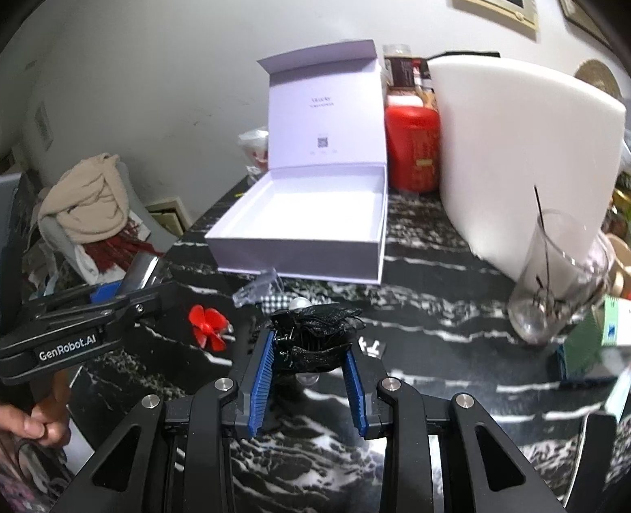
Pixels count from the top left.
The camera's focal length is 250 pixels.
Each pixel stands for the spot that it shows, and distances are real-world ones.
| distance from the point at (222, 445) to the point at (287, 153) | 47.2 cm. |
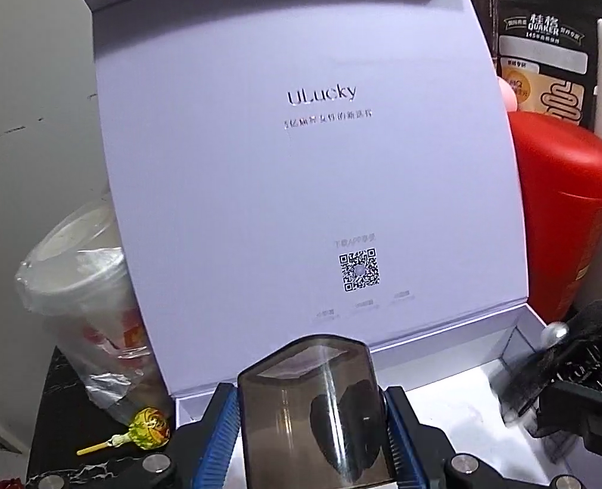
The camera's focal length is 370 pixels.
| distance from the point at (200, 185) to the point at (536, 321) | 20.9 cm. |
